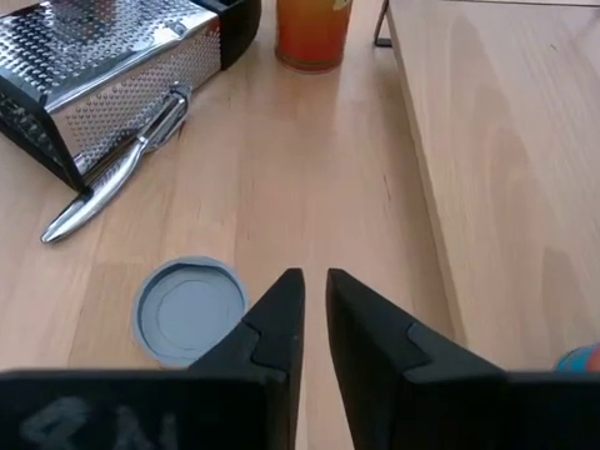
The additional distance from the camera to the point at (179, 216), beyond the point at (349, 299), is 20.3 cm.
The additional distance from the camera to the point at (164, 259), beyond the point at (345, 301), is 18.4 cm.
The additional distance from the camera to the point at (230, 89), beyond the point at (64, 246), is 9.3 cm.
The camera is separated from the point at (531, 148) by 28.6 cm.
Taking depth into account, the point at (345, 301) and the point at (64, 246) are 25.0 cm apart.
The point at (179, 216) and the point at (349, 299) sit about 22.6 cm from each other.
